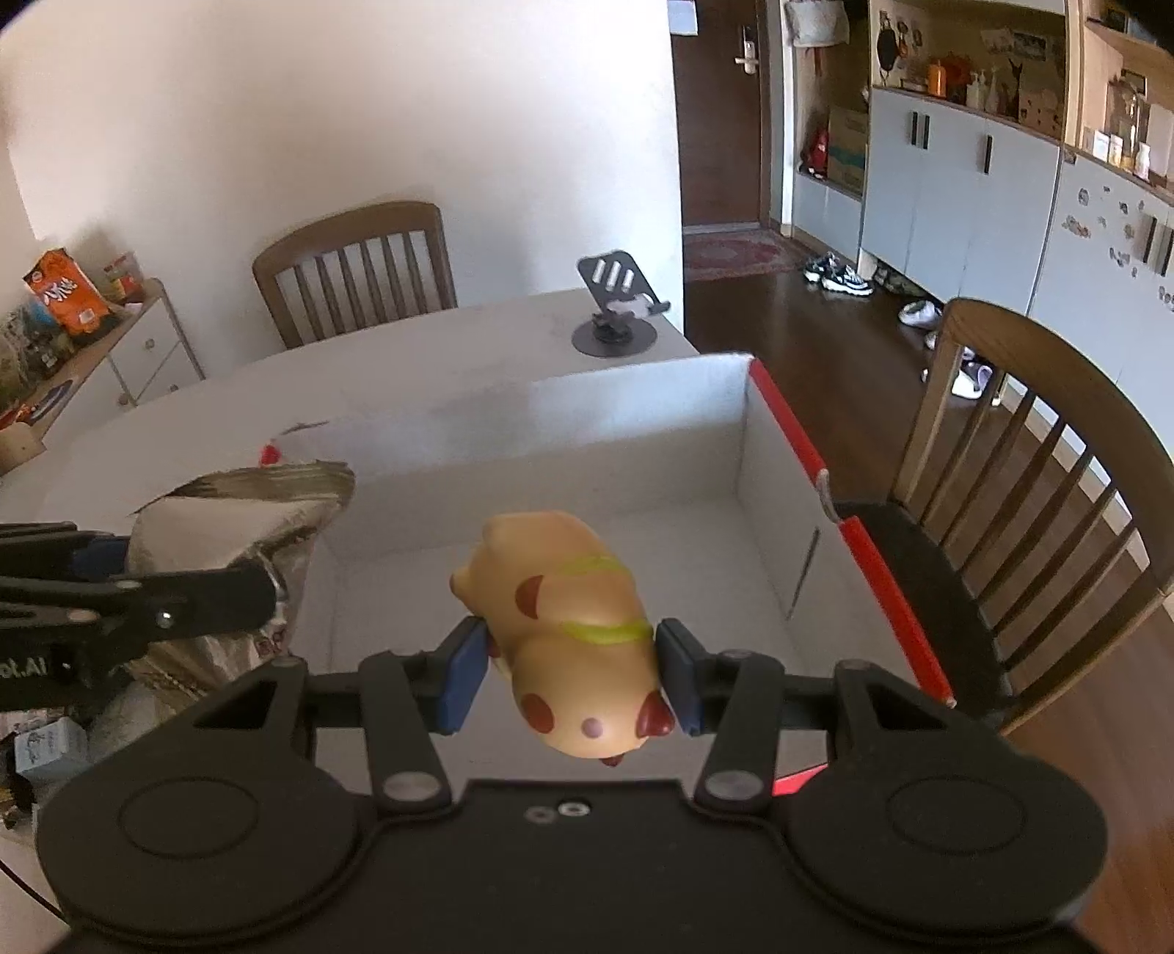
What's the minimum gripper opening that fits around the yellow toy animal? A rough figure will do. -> 4 centimetres
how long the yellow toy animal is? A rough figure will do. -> 7 centimetres
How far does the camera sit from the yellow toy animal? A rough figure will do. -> 13 centimetres
